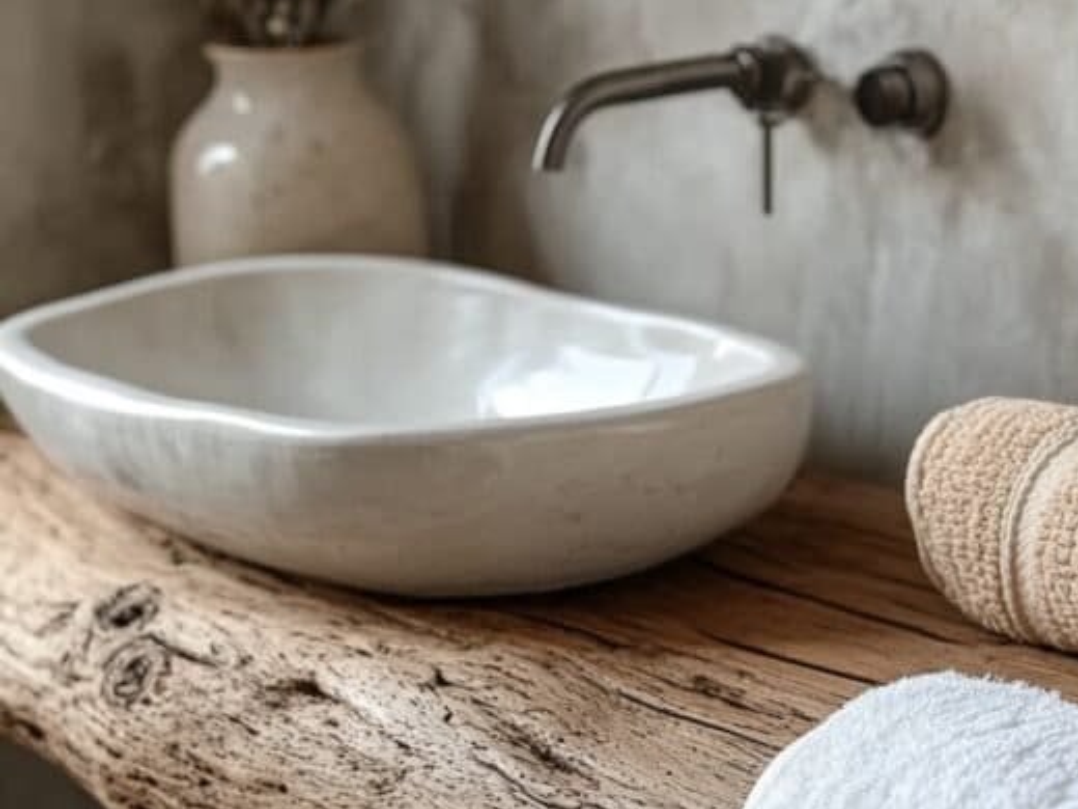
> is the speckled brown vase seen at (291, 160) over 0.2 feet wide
yes
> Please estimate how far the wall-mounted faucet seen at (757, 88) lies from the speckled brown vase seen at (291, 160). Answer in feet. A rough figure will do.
about 1 foot
